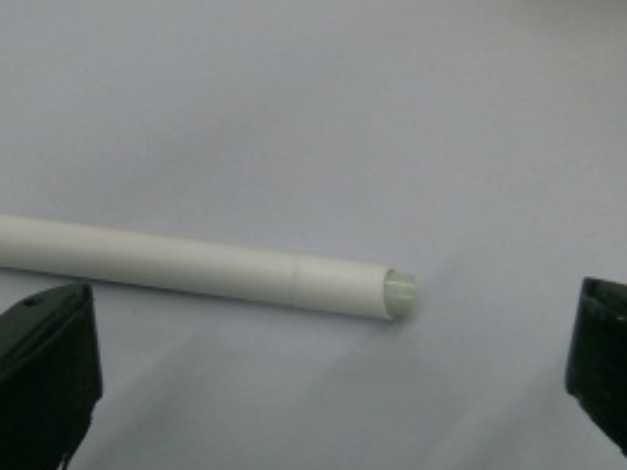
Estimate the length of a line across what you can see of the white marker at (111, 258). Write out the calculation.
True span ≈ 1.2 cm
Edge pixels: (109, 279), (116, 230)
Apparent span = √((116 - 109)² + (279 - 230)²) = 49 px
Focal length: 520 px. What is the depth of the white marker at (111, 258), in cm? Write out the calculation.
Depth = focal length · true span / apparent span = 520 · 1.2 / 49 = 12.7 cm
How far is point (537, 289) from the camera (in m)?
0.133
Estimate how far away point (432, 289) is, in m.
0.132
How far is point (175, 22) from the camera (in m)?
0.174
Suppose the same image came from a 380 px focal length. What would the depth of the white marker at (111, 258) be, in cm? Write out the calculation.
Depth = focal length · true span / apparent span = 380 · 1.2 / 49 = 9.3 cm
